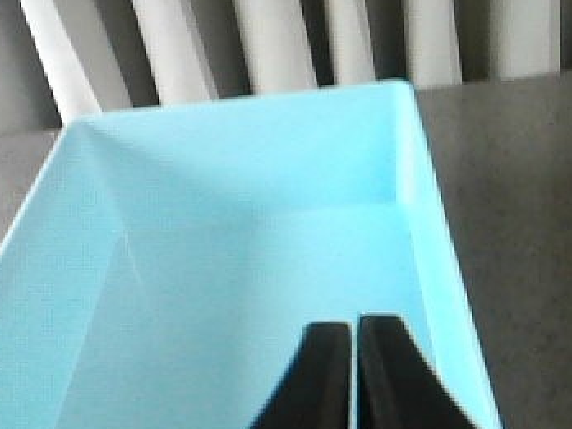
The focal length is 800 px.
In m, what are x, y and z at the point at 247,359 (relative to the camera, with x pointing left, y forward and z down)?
(0.022, 0.493, 0.086)

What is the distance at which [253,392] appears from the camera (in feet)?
1.542

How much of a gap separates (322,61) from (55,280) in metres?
0.361

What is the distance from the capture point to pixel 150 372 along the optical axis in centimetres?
49.8

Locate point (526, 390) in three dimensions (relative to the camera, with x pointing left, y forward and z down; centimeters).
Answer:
(-13.3, 44.1, 9.7)

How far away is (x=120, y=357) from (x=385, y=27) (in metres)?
0.388

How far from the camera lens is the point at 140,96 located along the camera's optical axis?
784 mm

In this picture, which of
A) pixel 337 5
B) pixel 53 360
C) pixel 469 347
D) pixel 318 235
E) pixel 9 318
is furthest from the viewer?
pixel 337 5

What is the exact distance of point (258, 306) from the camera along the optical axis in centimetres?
52.9

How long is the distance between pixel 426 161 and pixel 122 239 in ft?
0.843

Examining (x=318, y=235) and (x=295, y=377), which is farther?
(x=318, y=235)

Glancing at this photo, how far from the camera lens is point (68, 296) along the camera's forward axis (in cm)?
52.1

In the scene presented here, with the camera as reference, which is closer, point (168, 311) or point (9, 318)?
point (9, 318)

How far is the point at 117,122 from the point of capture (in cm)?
56.5

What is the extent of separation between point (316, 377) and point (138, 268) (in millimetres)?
497

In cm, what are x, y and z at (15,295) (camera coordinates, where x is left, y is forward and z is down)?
(14.3, 45.4, 4.2)

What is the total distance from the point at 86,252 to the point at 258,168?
129mm

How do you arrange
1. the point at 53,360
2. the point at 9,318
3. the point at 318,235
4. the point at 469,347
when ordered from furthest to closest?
1. the point at 318,235
2. the point at 53,360
3. the point at 9,318
4. the point at 469,347

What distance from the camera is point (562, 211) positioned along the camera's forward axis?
56.0 centimetres

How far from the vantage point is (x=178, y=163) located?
0.584 metres

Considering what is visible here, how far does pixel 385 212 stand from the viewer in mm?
588

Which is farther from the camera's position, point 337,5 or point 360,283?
point 337,5

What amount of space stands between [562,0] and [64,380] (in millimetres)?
521
